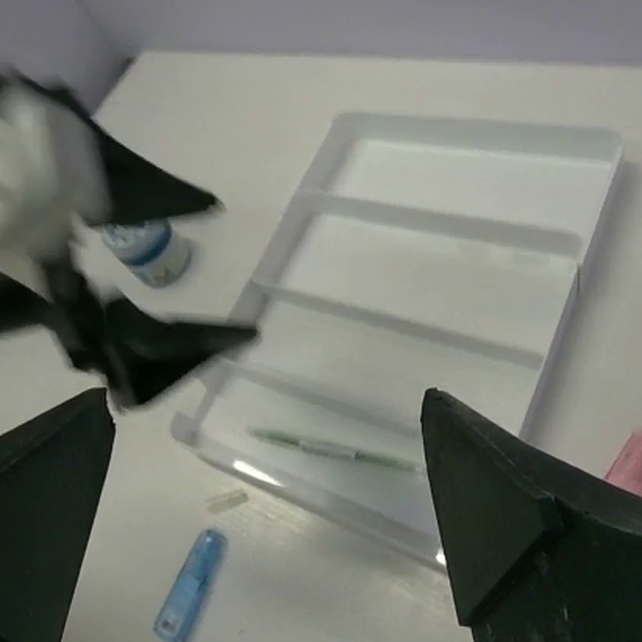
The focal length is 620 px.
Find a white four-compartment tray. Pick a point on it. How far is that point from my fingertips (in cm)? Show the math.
Where the fingertips would meet: pixel (264, 404), depth ≈ 14.9 cm
White four-compartment tray: pixel (422, 263), depth ≈ 53.6 cm
Forward = object depth − fingertip depth = 53.6 − 14.9 = 38.7 cm
Right of the fingertips ≈ 12.3 cm
Down from the fingertips ≈ -7.3 cm
Distance = √(forward² + right² + down²) = √(38.7² + 12.3² + (-7.3)²) = 41.3 cm
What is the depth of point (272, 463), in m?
0.50
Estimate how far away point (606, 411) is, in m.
0.42
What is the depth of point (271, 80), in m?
0.75
